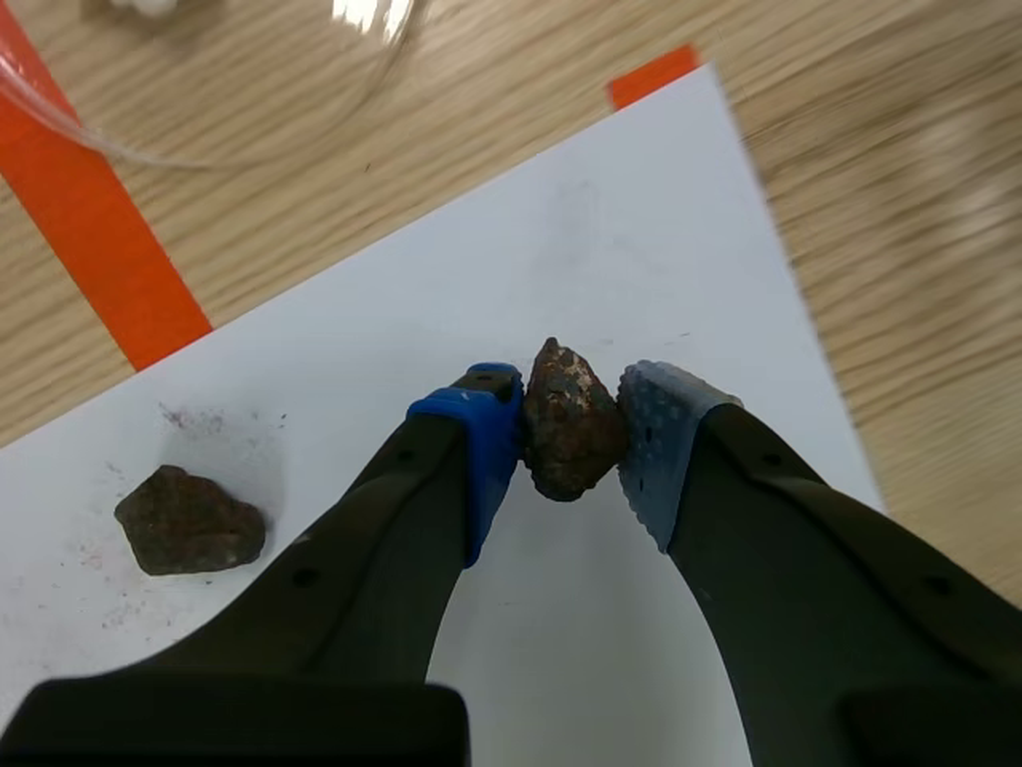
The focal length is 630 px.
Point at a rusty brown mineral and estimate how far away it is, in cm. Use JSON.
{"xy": [577, 435], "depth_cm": 13.7}
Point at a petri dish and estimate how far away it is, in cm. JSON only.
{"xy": [208, 83], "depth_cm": 12.2}
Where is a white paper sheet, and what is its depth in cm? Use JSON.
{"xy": [629, 246], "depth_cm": 13.4}
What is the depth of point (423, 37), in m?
0.122
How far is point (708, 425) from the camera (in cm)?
10.9
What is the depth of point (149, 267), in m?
0.130
